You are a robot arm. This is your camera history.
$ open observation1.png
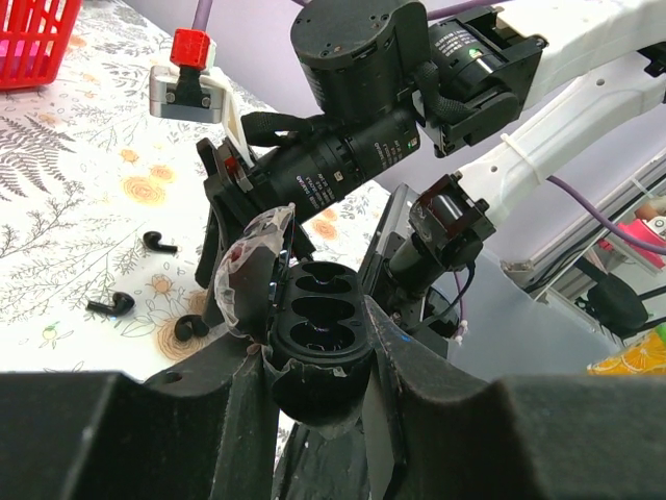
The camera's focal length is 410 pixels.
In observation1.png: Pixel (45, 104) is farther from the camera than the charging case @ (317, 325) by 31.3 centimeters.
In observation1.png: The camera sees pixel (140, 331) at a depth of 30.3 centimeters.
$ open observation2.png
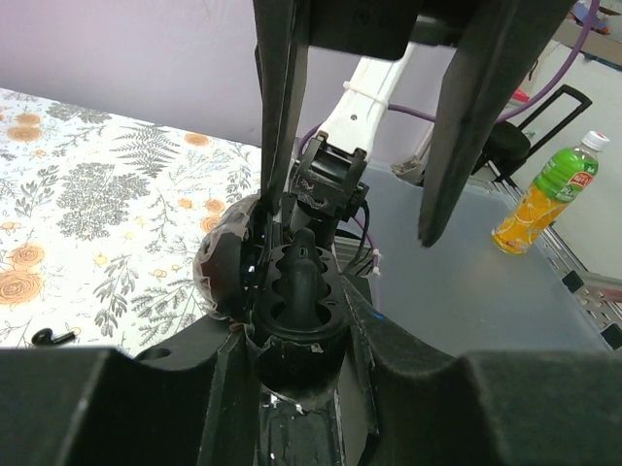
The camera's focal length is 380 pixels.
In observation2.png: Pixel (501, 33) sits 9.9 centimeters from the camera.
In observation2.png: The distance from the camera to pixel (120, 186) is 50.0 centimeters.
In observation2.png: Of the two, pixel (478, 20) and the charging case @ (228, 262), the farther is pixel (478, 20).
